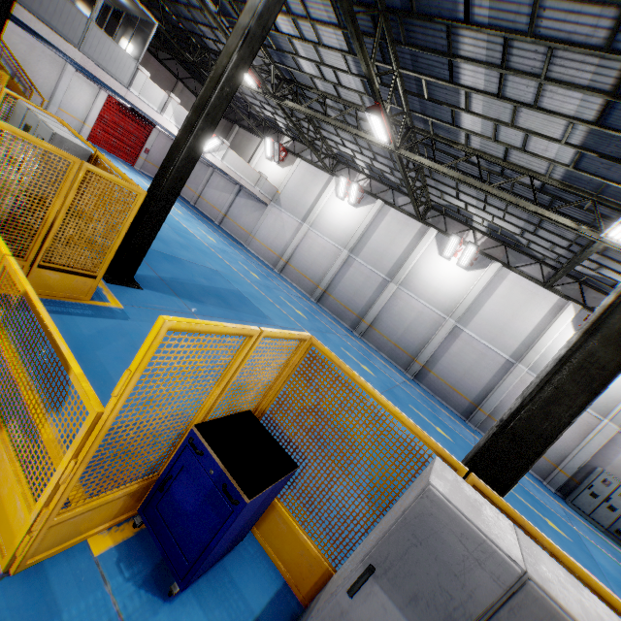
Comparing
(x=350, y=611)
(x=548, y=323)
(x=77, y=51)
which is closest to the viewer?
(x=350, y=611)

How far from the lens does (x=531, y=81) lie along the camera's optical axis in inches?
291

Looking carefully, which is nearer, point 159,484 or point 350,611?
point 350,611

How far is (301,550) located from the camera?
10.9 ft

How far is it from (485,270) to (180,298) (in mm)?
15931

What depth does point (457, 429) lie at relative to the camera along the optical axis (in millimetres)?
14180

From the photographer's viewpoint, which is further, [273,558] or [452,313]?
[452,313]

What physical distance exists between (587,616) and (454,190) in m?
16.3

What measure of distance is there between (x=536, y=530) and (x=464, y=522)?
3.08 feet

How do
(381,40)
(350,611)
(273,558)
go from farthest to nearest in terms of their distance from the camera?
1. (381,40)
2. (273,558)
3. (350,611)

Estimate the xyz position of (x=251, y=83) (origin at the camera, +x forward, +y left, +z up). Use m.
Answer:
(14.63, 2.77, 10.68)

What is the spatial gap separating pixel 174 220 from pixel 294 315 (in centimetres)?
881

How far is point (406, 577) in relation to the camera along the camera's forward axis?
2.18m

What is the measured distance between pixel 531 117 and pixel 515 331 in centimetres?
1125

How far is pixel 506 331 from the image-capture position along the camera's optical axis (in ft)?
54.2

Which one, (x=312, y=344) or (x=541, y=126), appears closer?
(x=312, y=344)

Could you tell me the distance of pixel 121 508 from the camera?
111 inches

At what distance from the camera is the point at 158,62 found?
945 inches

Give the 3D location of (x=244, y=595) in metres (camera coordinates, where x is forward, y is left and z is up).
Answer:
(2.98, 0.64, -2.74)

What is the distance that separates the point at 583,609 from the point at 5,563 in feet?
12.6

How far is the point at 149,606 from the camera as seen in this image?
250cm

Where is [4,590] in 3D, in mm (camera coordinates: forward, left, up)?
(2125, 2095, -1916)

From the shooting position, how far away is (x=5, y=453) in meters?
2.37
